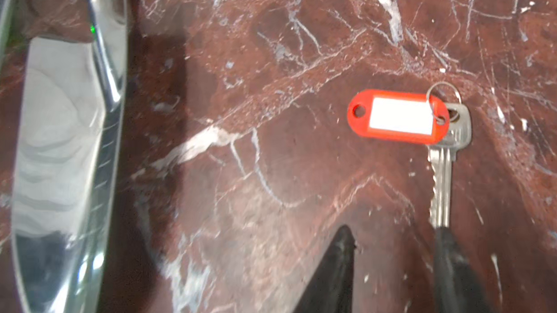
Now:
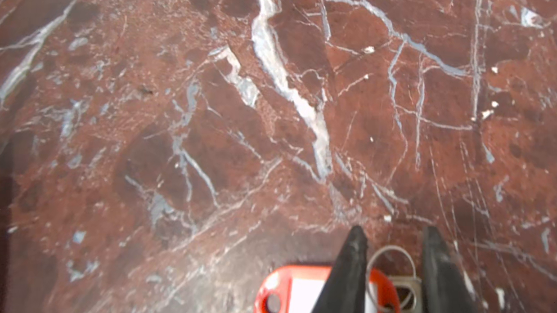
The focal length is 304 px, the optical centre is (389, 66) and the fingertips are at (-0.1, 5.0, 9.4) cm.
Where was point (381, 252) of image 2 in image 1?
[437, 85]
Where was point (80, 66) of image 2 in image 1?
out of view
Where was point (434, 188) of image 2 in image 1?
[479, 54]
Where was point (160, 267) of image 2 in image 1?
[283, 86]
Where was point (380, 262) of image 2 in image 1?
[436, 92]
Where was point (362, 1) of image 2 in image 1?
out of view
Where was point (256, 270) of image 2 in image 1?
[348, 93]
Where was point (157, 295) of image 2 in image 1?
[282, 101]
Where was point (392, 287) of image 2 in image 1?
[445, 108]
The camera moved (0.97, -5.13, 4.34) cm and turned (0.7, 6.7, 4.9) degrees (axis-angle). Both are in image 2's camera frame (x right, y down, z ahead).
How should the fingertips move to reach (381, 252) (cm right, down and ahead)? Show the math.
Match in image 1: (437, 85)
Lens distortion: small
With the camera's turn undone = (437, 85) rotated by (-0.7, -6.7, -4.9) degrees = (403, 86)
Parallax in y = 86 - 252 = -166 px
Pixels from centre = 86 - 66 = 20 px
Depth = (focal length · move down - pixels from centre · move ahead) / parallax = (304 · (-5.13) - 20 · 4.34) / (-166) = (-1559.52 - 86.8) / (-166) = -1646.32 / (-166) = 9.9 cm
Right of the camera ≈ -0.3 cm
Down from the camera ≈ 5.7 cm
Offset = (right, down, depth) - fingertips = (-0.3, 5.7, 9.9) - (-0.1, 5.0, 9.4) = (-0.2, 0.7, 0.5) cm
Between the fingers? yes
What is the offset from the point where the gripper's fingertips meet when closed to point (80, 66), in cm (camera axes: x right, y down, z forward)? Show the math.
Match in image 1: out of view, so can't triangulate
Depth by eye ≈ 14.8 cm
Right of the camera = (x - centre x) · depth / focal length = (80 - 389) · 14.8 / 304 = -15.0 cm
Down from the camera = (y - centre y) · depth / focal length = (66 - 66) · 14.8 / 304 = 0.0 cm
Offset = (right, down, depth) - fingertips = (-15.0, 0.0, 14.8) - (-0.1, 5.0, 9.4) = (-14.9, -5.0, 5.4) cm
Between the fingers? no
